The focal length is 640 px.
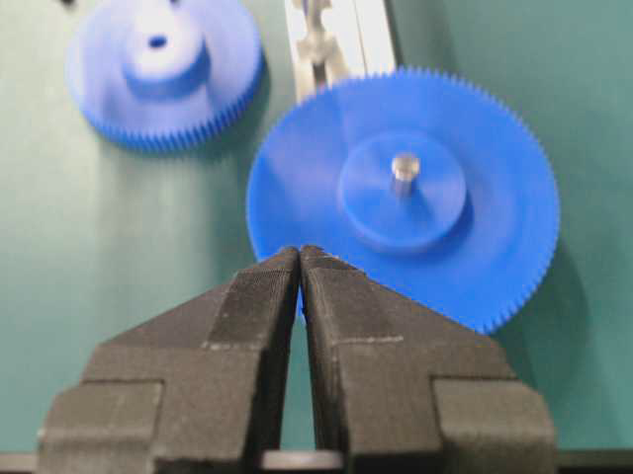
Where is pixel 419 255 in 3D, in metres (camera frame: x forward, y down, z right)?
(0.288, 0.004, 0.048)

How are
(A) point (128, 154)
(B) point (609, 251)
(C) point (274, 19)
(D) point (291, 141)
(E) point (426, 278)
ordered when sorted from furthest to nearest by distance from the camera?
(C) point (274, 19)
(A) point (128, 154)
(B) point (609, 251)
(D) point (291, 141)
(E) point (426, 278)

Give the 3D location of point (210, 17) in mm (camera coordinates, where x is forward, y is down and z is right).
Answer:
(384, -137, -61)

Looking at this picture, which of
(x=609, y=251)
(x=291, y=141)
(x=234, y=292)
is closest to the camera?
(x=234, y=292)

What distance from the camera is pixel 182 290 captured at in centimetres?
33.7

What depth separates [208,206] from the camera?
35.5cm

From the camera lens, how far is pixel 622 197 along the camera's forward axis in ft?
1.14

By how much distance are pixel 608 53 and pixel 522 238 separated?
16.9 centimetres

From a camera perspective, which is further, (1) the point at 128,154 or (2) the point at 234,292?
(1) the point at 128,154

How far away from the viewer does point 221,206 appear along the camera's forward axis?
1.162 feet

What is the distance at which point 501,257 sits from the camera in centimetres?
28.6

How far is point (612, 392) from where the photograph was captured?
0.31 meters

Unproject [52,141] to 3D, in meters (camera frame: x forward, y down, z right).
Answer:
(0.374, -0.061, -0.151)

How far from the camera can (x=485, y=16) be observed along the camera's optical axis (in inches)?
15.63

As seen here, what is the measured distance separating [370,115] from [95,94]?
0.531ft

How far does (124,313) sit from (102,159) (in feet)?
0.31

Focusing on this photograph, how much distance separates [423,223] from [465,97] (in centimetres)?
7.6

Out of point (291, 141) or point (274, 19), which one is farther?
point (274, 19)

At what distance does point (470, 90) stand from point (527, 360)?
0.448 feet

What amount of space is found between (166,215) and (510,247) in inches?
7.18

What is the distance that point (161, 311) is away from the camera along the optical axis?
0.33 metres

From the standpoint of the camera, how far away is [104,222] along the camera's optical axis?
1.160ft

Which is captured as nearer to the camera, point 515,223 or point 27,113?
point 515,223
